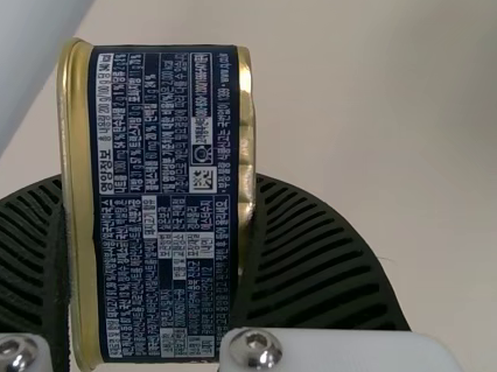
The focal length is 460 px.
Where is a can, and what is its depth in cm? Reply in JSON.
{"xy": [158, 118], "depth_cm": 11.0}
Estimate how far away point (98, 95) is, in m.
0.109
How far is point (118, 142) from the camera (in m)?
0.110
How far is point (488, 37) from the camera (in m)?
0.341
